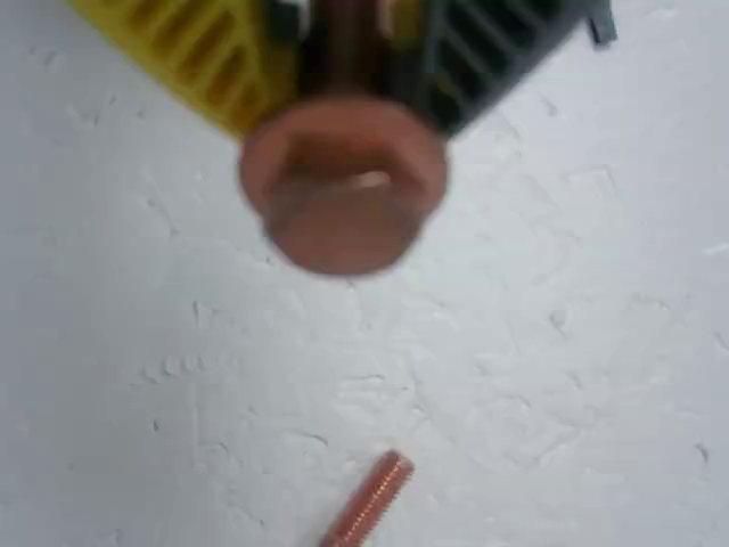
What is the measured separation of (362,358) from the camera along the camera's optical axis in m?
0.201

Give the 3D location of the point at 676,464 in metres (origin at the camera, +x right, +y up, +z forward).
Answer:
(0.127, -0.078, 0.210)

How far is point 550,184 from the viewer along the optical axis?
0.665ft

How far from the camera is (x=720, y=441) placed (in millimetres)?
211

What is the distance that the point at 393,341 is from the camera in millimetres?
201

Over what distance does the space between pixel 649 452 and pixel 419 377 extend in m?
0.099

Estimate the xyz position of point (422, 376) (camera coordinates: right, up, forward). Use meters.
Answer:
(0.023, -0.041, 0.203)

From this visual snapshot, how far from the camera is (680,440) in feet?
0.690

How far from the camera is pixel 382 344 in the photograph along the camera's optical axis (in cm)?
20.1

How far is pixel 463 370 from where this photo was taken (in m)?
0.204

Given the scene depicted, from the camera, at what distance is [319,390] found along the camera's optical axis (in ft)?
0.657
